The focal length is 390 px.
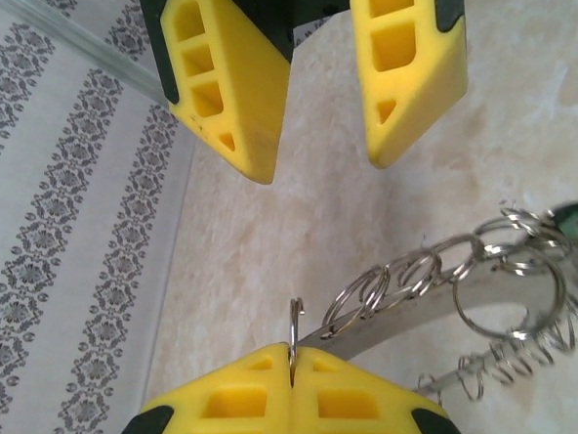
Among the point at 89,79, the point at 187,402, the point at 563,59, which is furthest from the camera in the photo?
the point at 89,79

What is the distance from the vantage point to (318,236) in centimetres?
44.4

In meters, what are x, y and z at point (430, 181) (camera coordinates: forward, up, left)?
(0.360, 0.033, -0.132)

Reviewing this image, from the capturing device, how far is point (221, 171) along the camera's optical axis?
2.300 feet

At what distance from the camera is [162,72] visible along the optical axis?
124 mm

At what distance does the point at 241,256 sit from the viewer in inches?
21.47

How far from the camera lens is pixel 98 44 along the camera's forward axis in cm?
77.0

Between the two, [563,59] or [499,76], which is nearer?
[563,59]

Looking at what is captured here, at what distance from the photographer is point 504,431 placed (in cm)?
24.1

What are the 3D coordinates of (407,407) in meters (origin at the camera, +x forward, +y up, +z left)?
(0.063, -0.032, -0.020)

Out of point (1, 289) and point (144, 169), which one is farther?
point (144, 169)

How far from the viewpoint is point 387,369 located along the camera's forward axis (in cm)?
31.7

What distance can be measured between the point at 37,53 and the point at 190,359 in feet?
2.030

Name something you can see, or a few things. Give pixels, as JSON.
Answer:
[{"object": "keyring", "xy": [457, 298]}]

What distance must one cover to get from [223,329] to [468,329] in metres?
0.324

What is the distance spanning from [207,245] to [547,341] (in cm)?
49.1

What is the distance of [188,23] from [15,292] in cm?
60.2

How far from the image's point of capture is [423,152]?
38.0 centimetres
